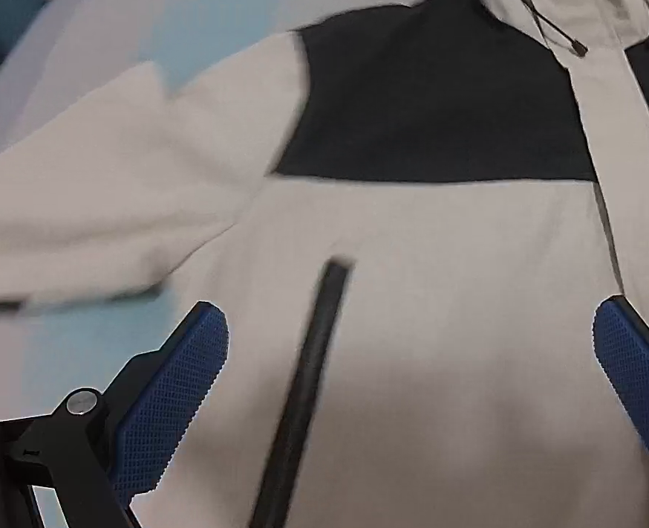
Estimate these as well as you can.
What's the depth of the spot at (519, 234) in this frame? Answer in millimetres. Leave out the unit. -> 215
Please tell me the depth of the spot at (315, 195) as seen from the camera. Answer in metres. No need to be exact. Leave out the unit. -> 0.25
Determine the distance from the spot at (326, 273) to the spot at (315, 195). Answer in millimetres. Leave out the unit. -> 48
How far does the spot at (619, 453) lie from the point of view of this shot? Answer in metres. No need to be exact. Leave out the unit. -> 0.16
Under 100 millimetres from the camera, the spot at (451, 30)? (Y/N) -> N
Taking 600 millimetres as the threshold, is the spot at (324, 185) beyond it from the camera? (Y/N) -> N
